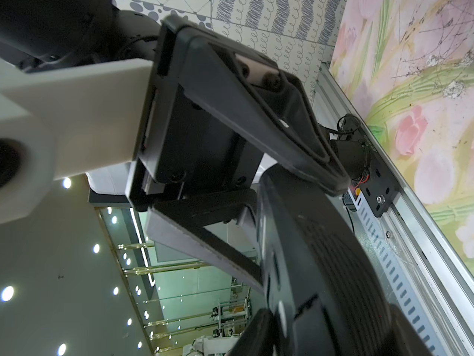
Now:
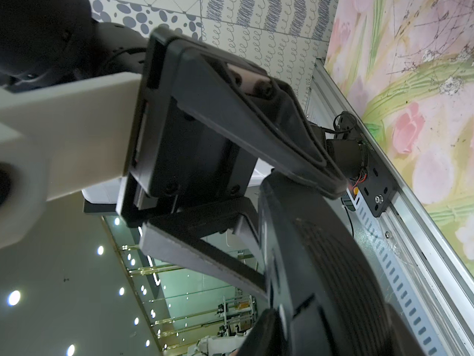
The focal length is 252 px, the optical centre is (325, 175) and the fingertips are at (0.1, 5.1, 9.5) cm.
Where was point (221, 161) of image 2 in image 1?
[227, 152]
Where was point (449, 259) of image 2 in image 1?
[449, 258]
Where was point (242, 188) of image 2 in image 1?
[248, 180]
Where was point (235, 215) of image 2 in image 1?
[239, 206]
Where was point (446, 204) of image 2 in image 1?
[447, 204]
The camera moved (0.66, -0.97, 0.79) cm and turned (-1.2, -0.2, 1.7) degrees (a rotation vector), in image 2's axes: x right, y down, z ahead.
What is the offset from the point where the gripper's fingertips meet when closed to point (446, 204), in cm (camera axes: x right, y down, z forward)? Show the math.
Same point in image 1: (447, 204)
Lens distortion: small
With the camera's turn undone = (447, 204) rotated by (1.2, 0.2, -1.7) degrees = (449, 195)
Shift in y = 195 − 204 = -9 px, too small to triangulate
Depth by eye ≈ 28.8 cm
Right of the camera = (x − centre x) × depth ÷ focal length = (446 − 325) × 28.8 ÷ 252 = 13.8 cm
Down from the camera = (y − centre y) × depth ÷ focal length = (204 − 175) × 28.8 ÷ 252 = 3.3 cm
Offset = (right, down, depth) − fingertips = (13.8, 3.3, 28.8) − (0.1, 5.1, 9.5) = (13.7, -1.8, 19.3) cm
Between the fingers? no
